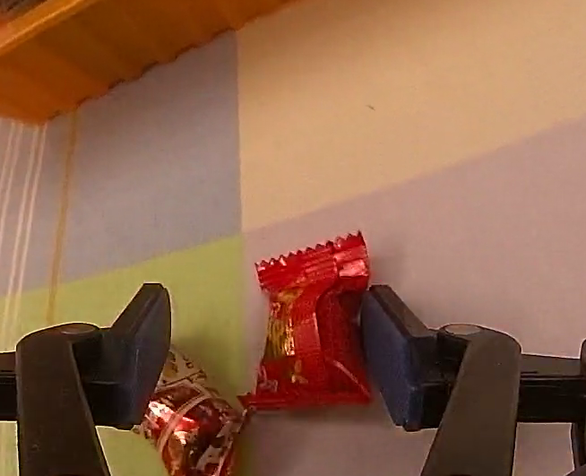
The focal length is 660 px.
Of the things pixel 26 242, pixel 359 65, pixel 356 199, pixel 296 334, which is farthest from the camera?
pixel 26 242

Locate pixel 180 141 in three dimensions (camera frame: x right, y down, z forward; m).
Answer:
(-0.039, -0.033, 0.229)

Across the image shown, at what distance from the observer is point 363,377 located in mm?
155

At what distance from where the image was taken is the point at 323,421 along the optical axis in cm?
16.8

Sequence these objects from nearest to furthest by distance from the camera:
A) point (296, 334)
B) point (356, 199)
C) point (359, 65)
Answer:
point (296, 334) → point (356, 199) → point (359, 65)

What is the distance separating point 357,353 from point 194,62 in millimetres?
139

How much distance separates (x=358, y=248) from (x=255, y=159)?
0.057 m

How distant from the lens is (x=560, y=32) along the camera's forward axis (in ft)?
0.627

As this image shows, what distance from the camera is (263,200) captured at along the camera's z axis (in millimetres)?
206

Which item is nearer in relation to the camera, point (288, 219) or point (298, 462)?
point (298, 462)

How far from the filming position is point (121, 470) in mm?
182

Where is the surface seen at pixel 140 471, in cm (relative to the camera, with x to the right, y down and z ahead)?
(-4.2, 6.7, 17.9)

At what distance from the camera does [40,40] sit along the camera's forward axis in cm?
20.4

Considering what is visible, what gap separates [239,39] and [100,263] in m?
0.096

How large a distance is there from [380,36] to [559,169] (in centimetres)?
7.9

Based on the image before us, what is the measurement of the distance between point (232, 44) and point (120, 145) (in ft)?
0.184

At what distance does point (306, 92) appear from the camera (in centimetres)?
21.8

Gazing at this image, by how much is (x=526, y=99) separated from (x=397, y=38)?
0.166ft

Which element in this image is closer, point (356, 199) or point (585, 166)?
point (585, 166)

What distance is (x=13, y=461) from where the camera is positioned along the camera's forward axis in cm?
19.4

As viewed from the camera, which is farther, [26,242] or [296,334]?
[26,242]

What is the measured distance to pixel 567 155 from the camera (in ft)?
0.572

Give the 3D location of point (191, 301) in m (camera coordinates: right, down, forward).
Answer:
(-0.030, 0.019, 0.199)
